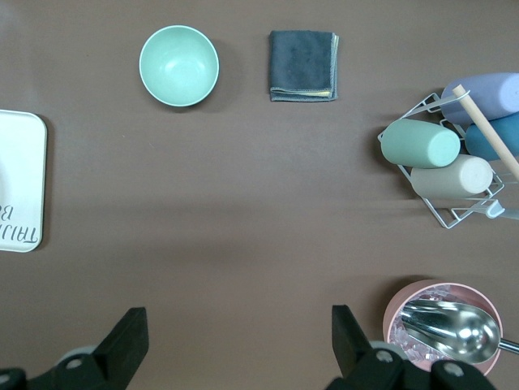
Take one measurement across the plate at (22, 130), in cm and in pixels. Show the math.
Actual size: about 26.5 cm
Opposite edges: (23, 112), (23, 251)
Size in the image = 251 - 112 = 139 px
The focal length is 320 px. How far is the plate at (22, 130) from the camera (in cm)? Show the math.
Distance = focal length * actual size / size in the image = 320 * 26.5 / 139 = 61.0 cm
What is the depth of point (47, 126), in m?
0.589
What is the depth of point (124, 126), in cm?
59.0
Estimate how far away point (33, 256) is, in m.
0.610
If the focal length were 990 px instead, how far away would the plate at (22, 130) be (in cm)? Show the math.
Distance = focal length * actual size / size in the image = 990 * 26.5 / 139 = 188.7 cm
